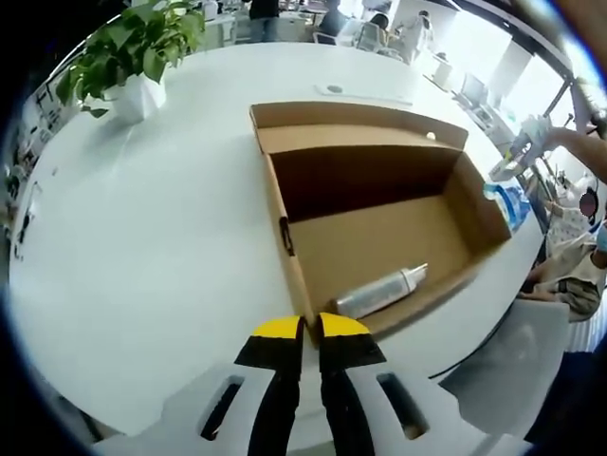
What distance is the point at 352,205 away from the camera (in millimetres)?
251

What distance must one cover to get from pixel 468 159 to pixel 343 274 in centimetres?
25.3

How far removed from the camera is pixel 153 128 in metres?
0.28

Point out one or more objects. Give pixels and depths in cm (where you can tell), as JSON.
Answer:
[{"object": "silver bottle", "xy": [379, 292], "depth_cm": 17.9}, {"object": "brown shoe box", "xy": [370, 242], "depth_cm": 23.2}, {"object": "potted plant", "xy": [133, 52]}]

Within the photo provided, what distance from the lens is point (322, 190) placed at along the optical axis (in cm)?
21.9

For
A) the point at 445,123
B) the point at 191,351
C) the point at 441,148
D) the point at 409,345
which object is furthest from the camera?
the point at 445,123

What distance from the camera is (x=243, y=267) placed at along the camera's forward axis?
0.657 feet

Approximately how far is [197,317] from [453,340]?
31.8 centimetres

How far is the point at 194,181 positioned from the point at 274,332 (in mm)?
236

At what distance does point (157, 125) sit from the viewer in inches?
11.18

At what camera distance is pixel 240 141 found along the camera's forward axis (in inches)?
11.08

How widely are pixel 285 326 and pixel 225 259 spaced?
13.4 centimetres

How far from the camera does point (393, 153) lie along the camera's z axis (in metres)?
0.20

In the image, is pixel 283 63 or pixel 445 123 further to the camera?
pixel 283 63

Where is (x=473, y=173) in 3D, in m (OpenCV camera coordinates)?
(0.242, -0.079, 0.217)

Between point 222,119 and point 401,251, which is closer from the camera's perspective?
point 401,251

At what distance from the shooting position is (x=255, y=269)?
20.2cm

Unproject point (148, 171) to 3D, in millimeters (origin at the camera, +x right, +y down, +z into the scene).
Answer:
(-263, -89, 234)
